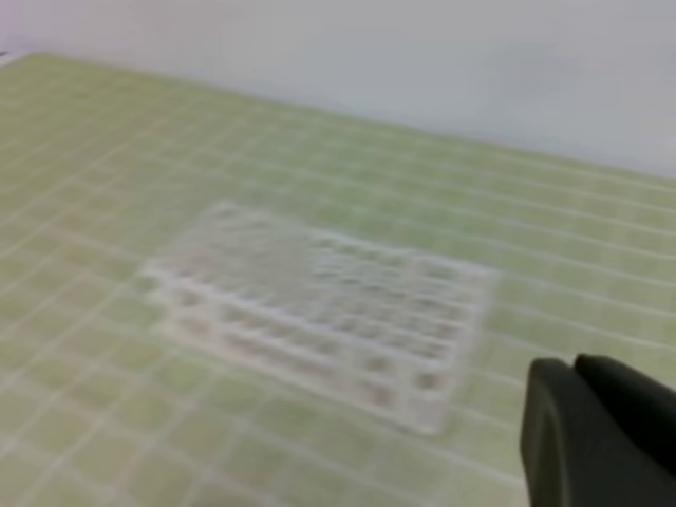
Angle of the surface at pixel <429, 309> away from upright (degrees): 87 deg
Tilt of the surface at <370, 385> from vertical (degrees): 1 deg
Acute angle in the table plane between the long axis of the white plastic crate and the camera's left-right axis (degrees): 27 deg
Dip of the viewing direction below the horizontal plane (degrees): 37 deg
